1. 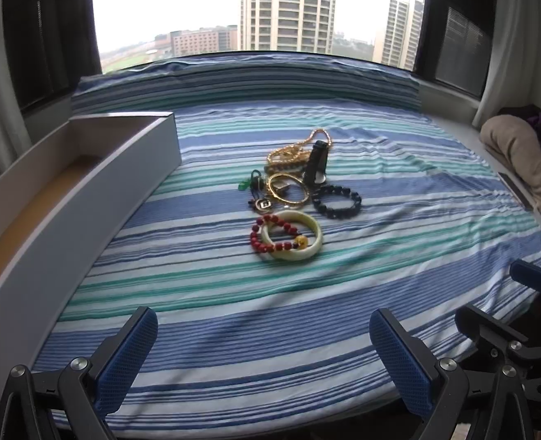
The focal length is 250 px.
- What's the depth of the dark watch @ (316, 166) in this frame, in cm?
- About 37.0 cm.
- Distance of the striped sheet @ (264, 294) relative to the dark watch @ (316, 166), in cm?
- About 20.9 cm.
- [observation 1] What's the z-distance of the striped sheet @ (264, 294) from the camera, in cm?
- About 25.7 cm.
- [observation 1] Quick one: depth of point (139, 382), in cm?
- About 17.9 cm.
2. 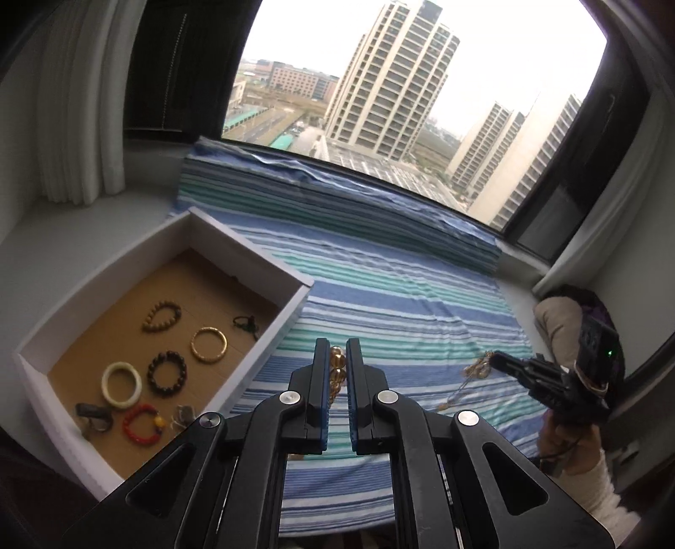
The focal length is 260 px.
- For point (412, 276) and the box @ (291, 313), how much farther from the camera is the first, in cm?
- About 35.1 cm.
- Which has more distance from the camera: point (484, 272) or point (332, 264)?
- Point (484, 272).
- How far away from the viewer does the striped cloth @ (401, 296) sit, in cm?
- About 67.3 cm.
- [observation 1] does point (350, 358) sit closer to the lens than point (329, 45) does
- Yes.
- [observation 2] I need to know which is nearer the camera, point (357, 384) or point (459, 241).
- Point (357, 384).
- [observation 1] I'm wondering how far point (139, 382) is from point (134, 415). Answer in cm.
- About 3.6 cm.
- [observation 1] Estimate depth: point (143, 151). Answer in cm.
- About 32.3 cm.
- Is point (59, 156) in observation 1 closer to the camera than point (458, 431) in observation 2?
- No.
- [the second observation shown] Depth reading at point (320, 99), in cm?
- About 66.3 cm.
